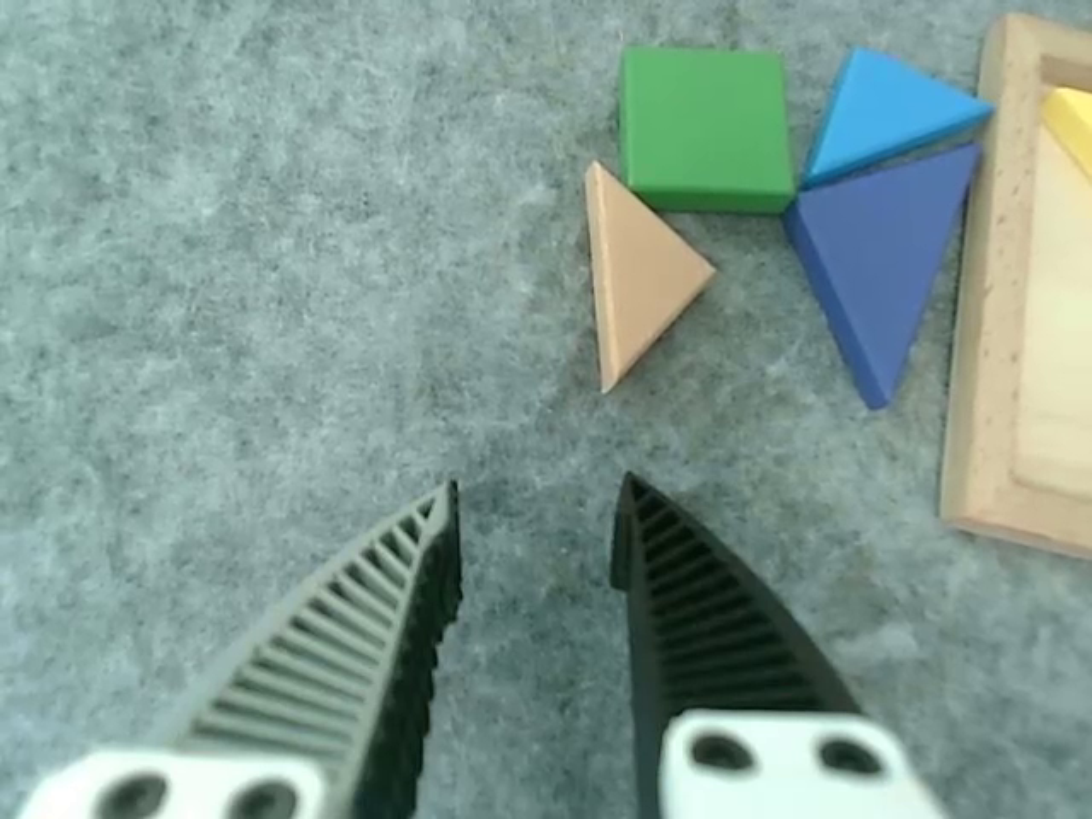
Operator: Approaching the green square to sweep it over to the light blue triangle at pixel <889, 110>: come at it from the right or left, in camera terms?
Robot: left
Operator: Reading across the image the way English is read, which one comes later, the tan triangle at pixel <650, 273> or the light blue triangle at pixel <889, 110>?
Robot: the light blue triangle
Operator: Suppose the picture is mirrored left-to-right. Is the tan triangle at pixel <650, 273> then to the left or right of the yellow triangle at pixel <1067, 110>?
Robot: right
Operator: Which way should the camera pan to bring the dark blue triangle at pixel <871, 234> to the centre of the view, left or right?
Robot: right
Operator: Which side of the image is free of the wooden tray at pixel <1017, 451>, right or left?
Robot: left
Operator: Which way, right or left, should the wooden tray at pixel <1017, 451> be pushed, as seen from the camera, to bring it to the middle of the picture?
Robot: left
